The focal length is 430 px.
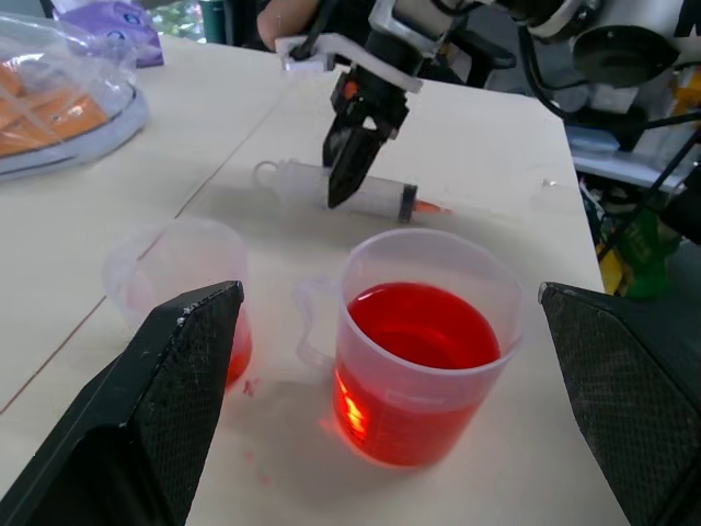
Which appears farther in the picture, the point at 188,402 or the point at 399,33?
the point at 399,33

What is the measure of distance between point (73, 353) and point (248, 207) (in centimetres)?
18.2

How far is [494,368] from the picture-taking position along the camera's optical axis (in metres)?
0.183

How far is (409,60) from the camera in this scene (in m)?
0.310

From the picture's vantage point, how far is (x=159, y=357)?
65 millimetres

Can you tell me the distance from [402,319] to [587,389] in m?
0.169

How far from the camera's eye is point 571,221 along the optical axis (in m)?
0.419

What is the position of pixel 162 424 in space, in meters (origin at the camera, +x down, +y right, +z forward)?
(0.023, -0.028, 0.063)

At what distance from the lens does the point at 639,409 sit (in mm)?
67

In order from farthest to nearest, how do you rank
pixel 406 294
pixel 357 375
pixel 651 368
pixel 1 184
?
pixel 1 184 > pixel 406 294 > pixel 357 375 > pixel 651 368

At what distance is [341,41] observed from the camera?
305 mm

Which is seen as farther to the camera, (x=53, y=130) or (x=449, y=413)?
(x=53, y=130)

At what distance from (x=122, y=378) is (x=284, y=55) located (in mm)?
309

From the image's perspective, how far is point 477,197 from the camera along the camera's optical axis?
432 millimetres

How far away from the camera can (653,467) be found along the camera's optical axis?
0.209ft

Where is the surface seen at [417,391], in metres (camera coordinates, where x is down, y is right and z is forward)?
(0.055, 0.029, 0.187)

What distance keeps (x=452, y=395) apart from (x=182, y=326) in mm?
146

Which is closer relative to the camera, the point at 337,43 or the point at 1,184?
the point at 337,43

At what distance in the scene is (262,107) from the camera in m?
0.538

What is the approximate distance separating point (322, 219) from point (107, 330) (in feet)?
0.611

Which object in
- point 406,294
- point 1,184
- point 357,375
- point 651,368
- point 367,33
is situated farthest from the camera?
point 1,184

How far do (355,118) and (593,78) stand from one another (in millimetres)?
173

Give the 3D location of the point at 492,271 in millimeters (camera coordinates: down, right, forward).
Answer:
(3, 74, 226)
